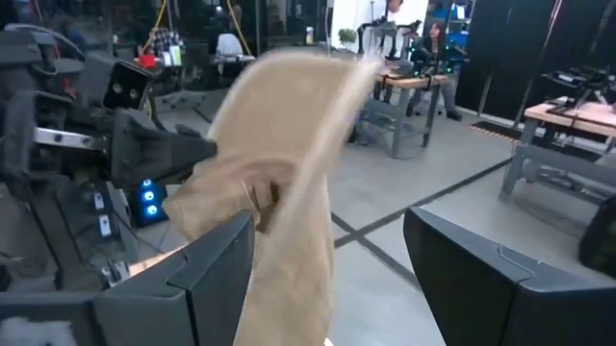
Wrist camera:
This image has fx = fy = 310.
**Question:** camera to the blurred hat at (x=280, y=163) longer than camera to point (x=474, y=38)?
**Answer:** No

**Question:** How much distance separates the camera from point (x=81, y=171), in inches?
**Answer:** Approximately 9.5 in

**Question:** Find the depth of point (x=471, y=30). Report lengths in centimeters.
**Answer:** Approximately 447.7 cm

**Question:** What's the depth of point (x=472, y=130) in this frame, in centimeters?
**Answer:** Approximately 434.5 cm

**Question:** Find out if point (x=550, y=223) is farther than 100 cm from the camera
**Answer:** Yes

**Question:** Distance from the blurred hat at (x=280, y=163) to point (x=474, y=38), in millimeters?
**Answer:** Approximately 5255 mm

